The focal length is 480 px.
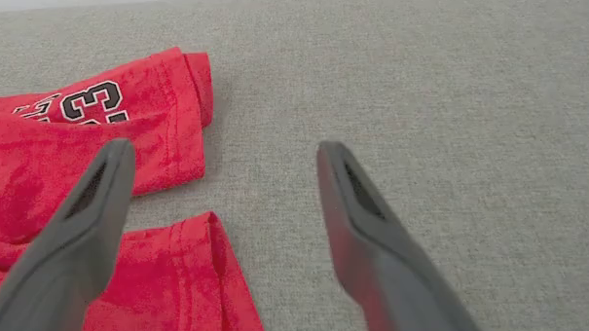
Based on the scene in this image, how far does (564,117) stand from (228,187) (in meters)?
0.19

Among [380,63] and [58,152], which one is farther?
[380,63]

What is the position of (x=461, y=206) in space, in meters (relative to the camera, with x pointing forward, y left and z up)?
(0.244, -0.077, -0.018)

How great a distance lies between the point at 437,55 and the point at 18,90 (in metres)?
0.28

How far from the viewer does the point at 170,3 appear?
38.9cm

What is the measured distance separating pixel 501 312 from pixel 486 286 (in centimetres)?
1.1

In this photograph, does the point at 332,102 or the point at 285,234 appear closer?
the point at 285,234

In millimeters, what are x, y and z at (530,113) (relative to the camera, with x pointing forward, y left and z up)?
(286, -130, 30)

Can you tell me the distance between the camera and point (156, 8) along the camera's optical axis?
38.1cm

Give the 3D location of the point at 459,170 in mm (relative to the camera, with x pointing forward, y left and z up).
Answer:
(258, -81, -2)

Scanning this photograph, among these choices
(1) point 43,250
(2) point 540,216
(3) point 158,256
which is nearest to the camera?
(1) point 43,250

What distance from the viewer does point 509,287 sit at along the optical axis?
0.22 m

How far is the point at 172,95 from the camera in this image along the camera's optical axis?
0.26 meters

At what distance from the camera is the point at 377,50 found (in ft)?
1.08

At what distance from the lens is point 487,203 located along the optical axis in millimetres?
245

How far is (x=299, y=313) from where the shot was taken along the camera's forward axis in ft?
0.69

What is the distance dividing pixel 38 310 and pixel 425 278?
0.189 feet

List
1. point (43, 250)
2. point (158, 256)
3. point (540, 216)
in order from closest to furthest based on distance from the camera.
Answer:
1. point (43, 250)
2. point (158, 256)
3. point (540, 216)

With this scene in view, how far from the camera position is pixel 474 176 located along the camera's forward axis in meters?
0.26

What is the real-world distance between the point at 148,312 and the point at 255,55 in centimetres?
18.7

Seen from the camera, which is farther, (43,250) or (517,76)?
(517,76)

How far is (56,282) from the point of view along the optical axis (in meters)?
0.07

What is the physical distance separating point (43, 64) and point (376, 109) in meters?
0.24
